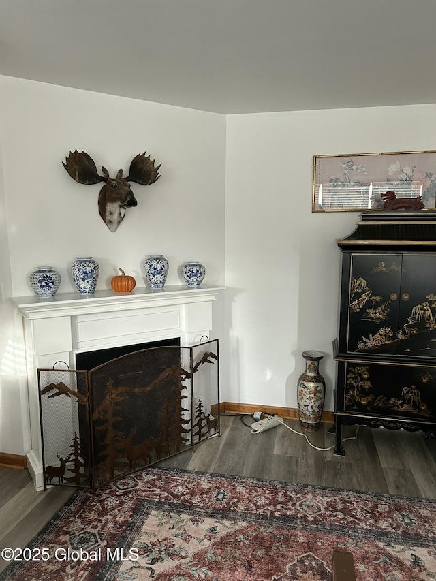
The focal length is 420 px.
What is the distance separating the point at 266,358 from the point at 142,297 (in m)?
1.30

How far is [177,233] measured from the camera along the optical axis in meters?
3.19

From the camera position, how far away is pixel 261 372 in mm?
3496

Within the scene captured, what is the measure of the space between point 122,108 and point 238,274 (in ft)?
4.96

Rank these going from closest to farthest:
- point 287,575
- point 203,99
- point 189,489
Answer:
point 287,575 → point 189,489 → point 203,99

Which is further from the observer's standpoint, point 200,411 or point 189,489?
point 200,411

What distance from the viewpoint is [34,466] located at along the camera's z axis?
98.5 inches

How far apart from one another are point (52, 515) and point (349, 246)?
92.0 inches

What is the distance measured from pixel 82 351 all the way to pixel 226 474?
46.8 inches

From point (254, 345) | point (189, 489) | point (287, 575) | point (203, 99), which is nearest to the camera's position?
point (287, 575)

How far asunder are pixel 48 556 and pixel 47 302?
125 centimetres

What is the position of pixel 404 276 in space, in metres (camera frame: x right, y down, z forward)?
(1.19, -0.09, 2.66)

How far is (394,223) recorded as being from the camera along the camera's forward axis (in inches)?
108

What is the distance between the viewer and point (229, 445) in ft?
9.86

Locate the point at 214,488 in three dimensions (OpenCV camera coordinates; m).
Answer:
(-0.02, 1.17, 2.48)

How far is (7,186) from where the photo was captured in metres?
2.53

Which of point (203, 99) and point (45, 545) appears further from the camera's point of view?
point (203, 99)

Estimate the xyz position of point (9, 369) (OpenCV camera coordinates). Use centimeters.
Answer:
(-131, 50, 262)

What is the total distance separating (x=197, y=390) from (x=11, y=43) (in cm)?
228

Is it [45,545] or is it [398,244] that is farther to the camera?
[398,244]

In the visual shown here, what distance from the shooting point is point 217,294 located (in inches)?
136

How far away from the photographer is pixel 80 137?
8.96ft

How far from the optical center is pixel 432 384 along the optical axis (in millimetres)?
2691
